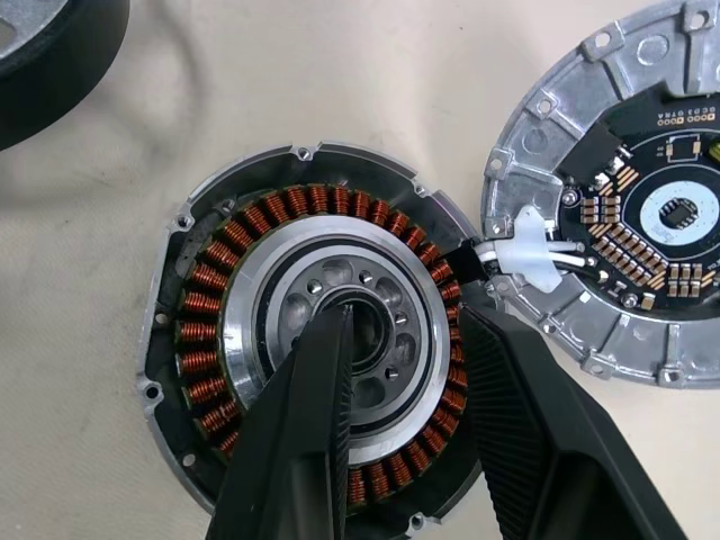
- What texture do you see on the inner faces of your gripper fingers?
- The inner faces have a pattern of fine parallel ridges.
- Tell me the distance from the viewpoint to the motor housing seen at (213, 339).
- 0.089 metres
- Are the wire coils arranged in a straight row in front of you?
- No, the copper wire coils are arranged in a ring.
- Can you measure the spot at pixel (298, 398) to the spot at pixel (279, 100)?
- 0.098 metres
- How far would I have to move to get from the motor housing seen at (213, 339) to the lid seen at (630, 204) in a straight line?
- 0.099 metres
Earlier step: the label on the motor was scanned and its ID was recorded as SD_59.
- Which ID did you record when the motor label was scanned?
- The ID was SD_59.
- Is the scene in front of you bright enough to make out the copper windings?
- Yes, the lighting is bright enough to see the copper windings clearly.
